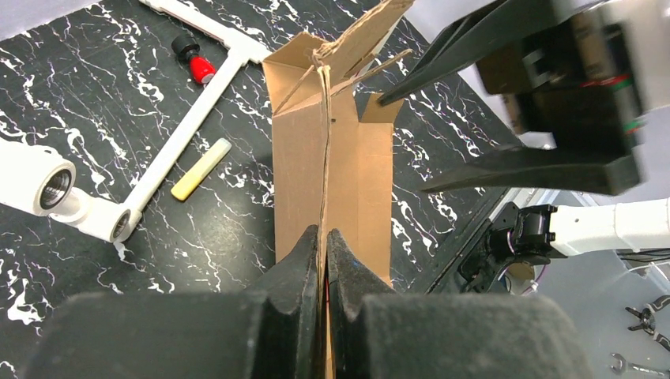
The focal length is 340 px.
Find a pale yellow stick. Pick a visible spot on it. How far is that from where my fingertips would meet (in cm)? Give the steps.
Where the fingertips would meet: pixel (323, 233), depth ~ 14.9 cm
Pale yellow stick: pixel (201, 168), depth ~ 52.0 cm
Forward = object depth - fingertip depth = 52.0 - 14.9 = 37.1 cm
Right of the fingertips ~ -19.1 cm
Down from the fingertips ~ -5.5 cm
Straight-line distance = sqrt(forward**2 + right**2 + down**2) = sqrt(37.1**2 + (-19.1)**2 + (-5.5)**2) = 42.1 cm
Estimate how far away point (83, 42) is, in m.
0.535
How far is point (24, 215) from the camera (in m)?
0.449
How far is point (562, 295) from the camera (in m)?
0.670
